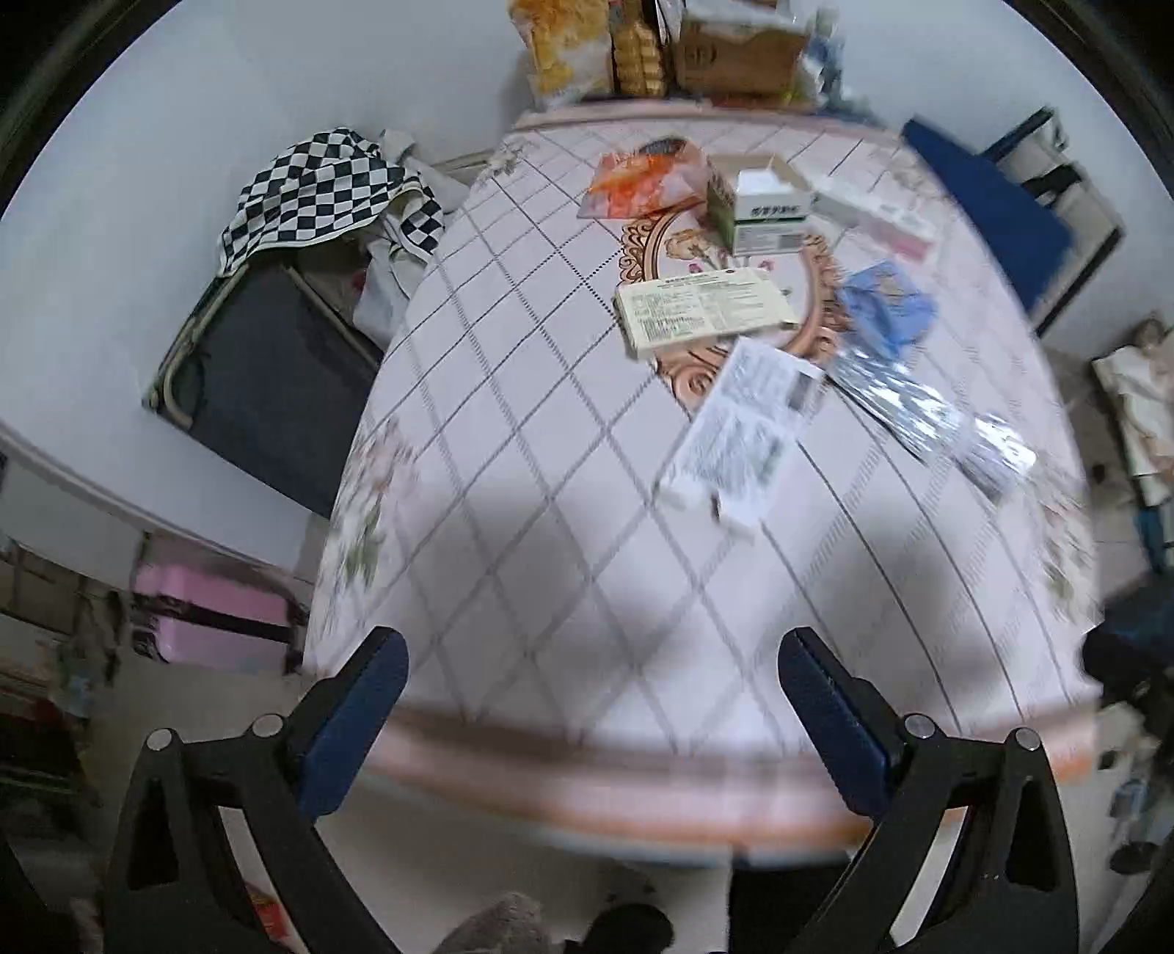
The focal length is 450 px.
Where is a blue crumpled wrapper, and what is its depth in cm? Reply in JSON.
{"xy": [885, 301], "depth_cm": 30.5}
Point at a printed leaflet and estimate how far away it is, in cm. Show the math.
Position in the image: (748, 430)
Opposite edges: (696, 413), (783, 452)
Size in pixels = sqrt((783 - 696)**2 + (452 - 413)**2) = 95 px
Real size ~ 6.5 cm
Distance = focal length * real size / size in pixels = 450 * 6.5 / 95 = 30.8 cm
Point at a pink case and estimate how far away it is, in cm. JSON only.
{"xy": [213, 616], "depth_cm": 74.3}
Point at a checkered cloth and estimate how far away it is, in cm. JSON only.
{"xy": [330, 191], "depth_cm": 71.0}
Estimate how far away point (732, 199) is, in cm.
31.3
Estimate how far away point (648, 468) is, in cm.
29.4
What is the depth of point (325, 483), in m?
1.023
